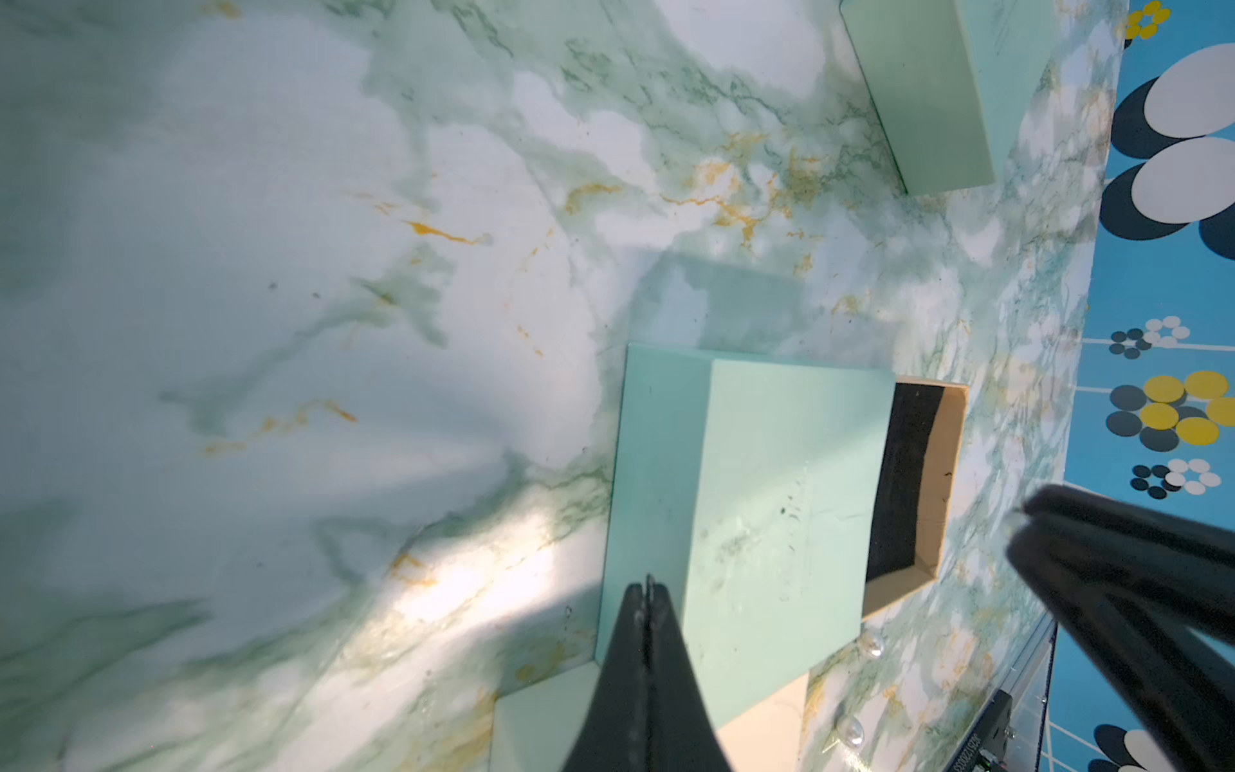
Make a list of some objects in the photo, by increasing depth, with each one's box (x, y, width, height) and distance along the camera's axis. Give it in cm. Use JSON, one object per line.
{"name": "light green box", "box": [488, 661, 112, 111], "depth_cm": 11.2}
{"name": "light green box", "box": [596, 345, 299, 381], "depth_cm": 11.3}
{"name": "light green box", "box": [841, 0, 216, 196], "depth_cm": 16.6}
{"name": "brown cardboard box", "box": [863, 377, 106, 243], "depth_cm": 20.6}

